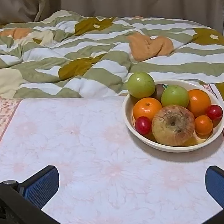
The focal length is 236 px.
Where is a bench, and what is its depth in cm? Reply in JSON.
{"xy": [77, 158], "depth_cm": 40.6}
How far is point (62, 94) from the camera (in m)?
0.769
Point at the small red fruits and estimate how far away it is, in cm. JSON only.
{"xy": [143, 124], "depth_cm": 40.4}
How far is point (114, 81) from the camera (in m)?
0.862
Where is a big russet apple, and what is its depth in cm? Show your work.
Pixel: (172, 125)
Opposite edges: (151, 125), (194, 125)
Apparent span = 194 − 151 = 43 px
Physical span ≈ 7.1 cm
Distance = focal length × physical span / apparent span = 236 × 7.1 / 43 = 39.0 cm
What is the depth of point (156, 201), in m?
0.343
